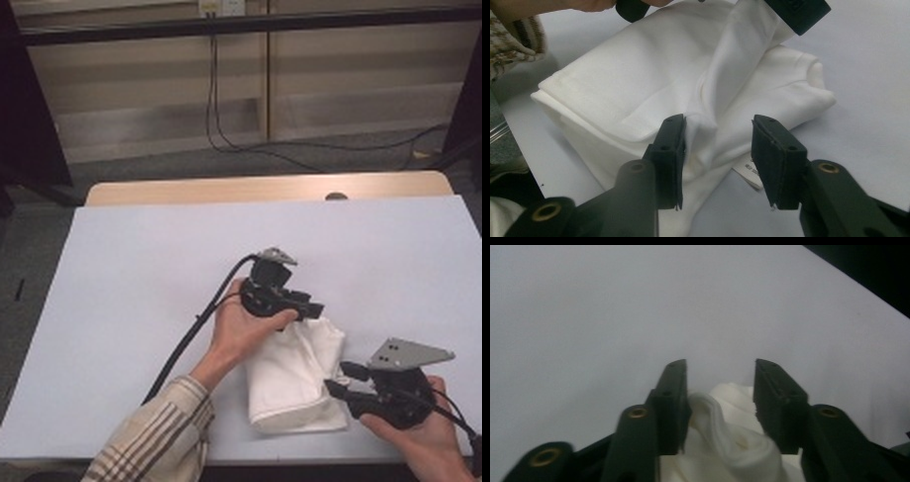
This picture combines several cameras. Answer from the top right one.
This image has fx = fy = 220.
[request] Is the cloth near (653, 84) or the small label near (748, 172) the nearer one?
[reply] The small label, it seems.
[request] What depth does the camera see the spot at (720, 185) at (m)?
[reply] Depth: 0.136m.
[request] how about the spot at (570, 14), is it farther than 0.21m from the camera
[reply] Yes
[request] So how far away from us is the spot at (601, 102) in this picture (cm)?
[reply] Looks like 15.0cm.
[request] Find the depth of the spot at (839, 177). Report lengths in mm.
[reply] Somewhere near 61mm.
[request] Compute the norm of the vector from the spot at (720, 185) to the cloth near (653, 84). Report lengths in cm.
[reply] It's about 8.6cm.
